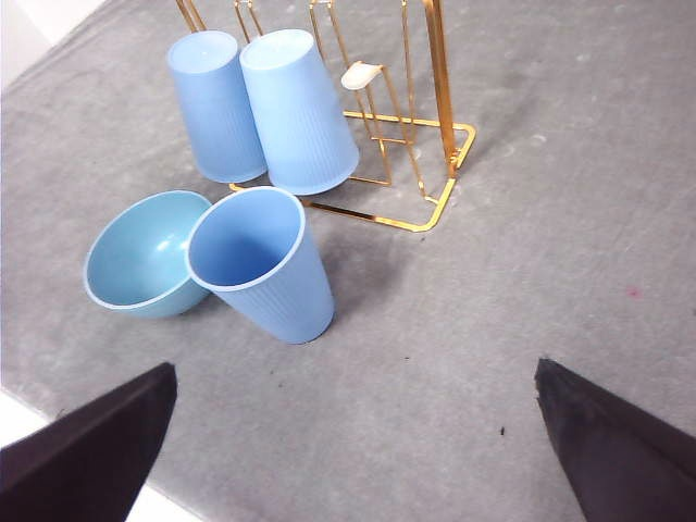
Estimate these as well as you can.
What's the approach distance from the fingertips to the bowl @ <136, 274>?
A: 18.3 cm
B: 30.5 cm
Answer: B
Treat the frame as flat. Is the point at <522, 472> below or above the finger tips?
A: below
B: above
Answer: A
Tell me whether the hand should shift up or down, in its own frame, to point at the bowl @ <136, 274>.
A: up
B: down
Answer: B
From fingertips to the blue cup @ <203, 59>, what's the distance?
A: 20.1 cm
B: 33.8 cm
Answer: B
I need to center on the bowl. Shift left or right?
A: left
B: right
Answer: A
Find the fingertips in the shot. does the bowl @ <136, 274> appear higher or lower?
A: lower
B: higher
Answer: B
